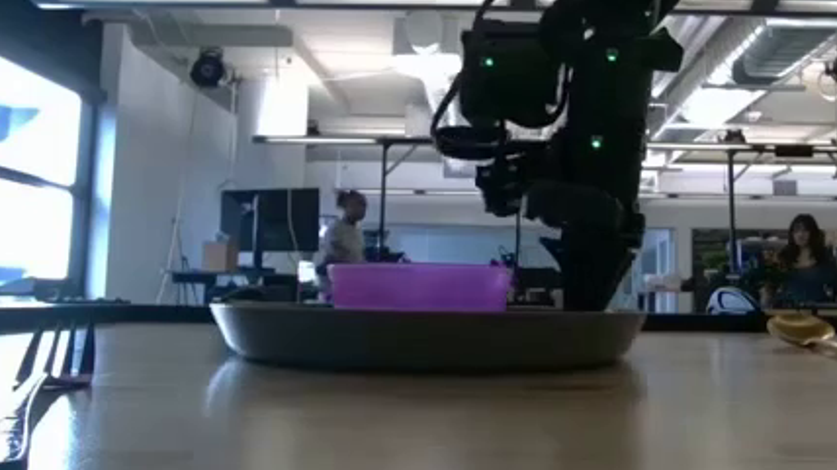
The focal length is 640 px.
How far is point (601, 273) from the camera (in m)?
0.430
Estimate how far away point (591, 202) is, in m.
0.361
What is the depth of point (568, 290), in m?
0.441
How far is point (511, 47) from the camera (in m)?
0.448
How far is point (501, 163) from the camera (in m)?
0.432
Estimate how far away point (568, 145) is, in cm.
44.1
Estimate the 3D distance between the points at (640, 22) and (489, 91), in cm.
11.6
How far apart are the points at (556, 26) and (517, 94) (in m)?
0.053
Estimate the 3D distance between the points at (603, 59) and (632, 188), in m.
0.089
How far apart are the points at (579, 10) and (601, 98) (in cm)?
6.0
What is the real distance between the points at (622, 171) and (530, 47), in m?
0.108
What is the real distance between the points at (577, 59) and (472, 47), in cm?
7.5
